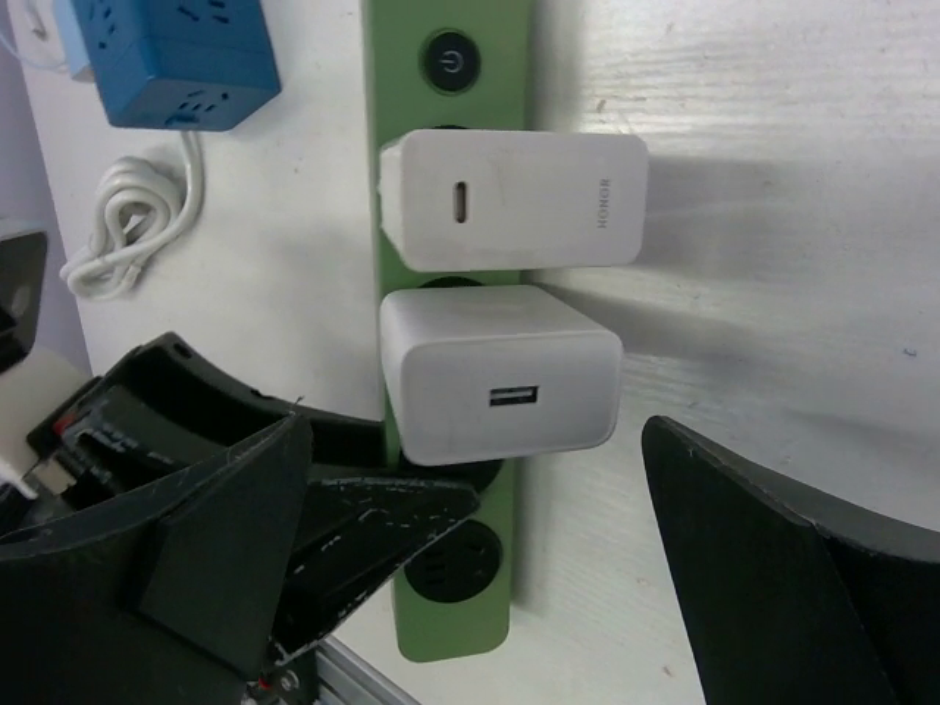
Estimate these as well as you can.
Operator: Suppose a tracker confused the two and placed the white plug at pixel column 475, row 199 at the blue cube socket's location. In the image, is its error toward the left or right?
Robot: Left.
Operator: Which way should the wrist shift in the image, right or left, to go from hovering above the blue cube socket to hovering above the white plug?
Robot: Right.
Operator: Which of the white plug or the blue cube socket could the wrist camera touch with a shorter straight move?
Robot: The white plug.
